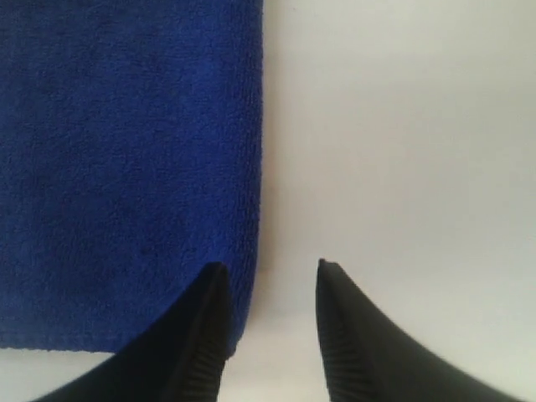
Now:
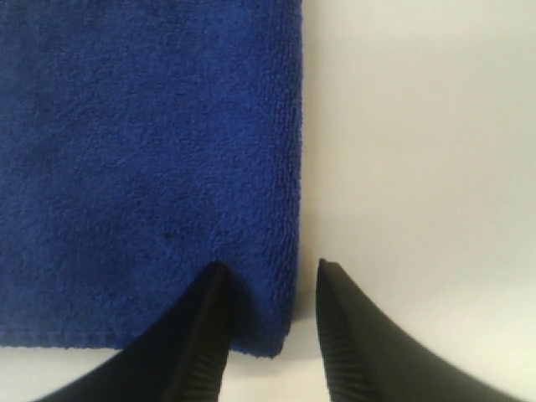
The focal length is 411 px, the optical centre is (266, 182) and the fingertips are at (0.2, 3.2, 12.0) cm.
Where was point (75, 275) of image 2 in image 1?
[61, 285]
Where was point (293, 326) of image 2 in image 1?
[245, 331]
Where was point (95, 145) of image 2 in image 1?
[83, 173]
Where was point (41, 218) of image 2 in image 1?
[34, 235]
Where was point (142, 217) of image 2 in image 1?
[122, 235]
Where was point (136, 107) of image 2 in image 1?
[121, 141]
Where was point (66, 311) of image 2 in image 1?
[52, 316]
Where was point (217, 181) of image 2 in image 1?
[188, 205]
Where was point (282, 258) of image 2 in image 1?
[242, 270]
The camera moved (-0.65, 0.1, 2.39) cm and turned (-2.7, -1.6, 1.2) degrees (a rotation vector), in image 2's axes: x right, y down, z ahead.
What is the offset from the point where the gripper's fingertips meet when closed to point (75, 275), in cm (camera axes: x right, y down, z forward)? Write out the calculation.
Match in image 1: (61, 285)
Lens distortion: small
With the camera's turn undone = (61, 285) rotated by (2.7, 1.6, -1.2) degrees = (79, 267)
Shift in y = 267 − 275 = -8 px, too small to triangulate
Depth ≈ 12.0 cm
Right of the camera = (x − centre x) × depth ÷ focal length = (75 − 266) × 12.0 ÷ 411 = -5.6 cm
Down from the camera = (y − centre y) × depth ÷ focal length = (275 − 182) × 12.0 ÷ 411 = 2.7 cm
Offset = (right, down, depth) − fingertips = (-5.6, 2.7, 12.0) − (0.2, 3.2, 12.0) = (-5.8, -0.5, 0.0) cm
Is that point where the fingertips would close? no
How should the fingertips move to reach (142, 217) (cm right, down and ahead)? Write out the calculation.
Match in image 1: (122, 235)
Lens distortion: small
With the camera's turn undone = (122, 235) rotated by (2.7, 1.6, -1.2) degrees = (136, 218)
Shift in x = 136 − 142 = -6 px, too small to triangulate
Depth ≈ 12.3 cm
Right of the camera = (x − centre x) × depth ÷ focal length = (142 − 266) × 12.3 ÷ 411 = -3.7 cm
Down from the camera = (y − centre y) × depth ÷ focal length = (217 − 182) × 12.3 ÷ 411 = 1.0 cm
Offset = (right, down, depth) − fingertips = (-3.7, 1.0, 12.3) − (0.2, 3.2, 12.0) = (-3.9, -2.2, 0.3) cm
Is that point where the fingertips would close? no
